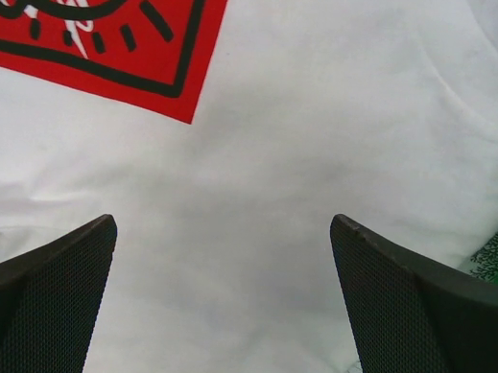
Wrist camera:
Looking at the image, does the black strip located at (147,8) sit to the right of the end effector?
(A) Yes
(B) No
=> B
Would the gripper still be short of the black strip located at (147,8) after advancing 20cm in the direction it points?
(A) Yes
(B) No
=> B
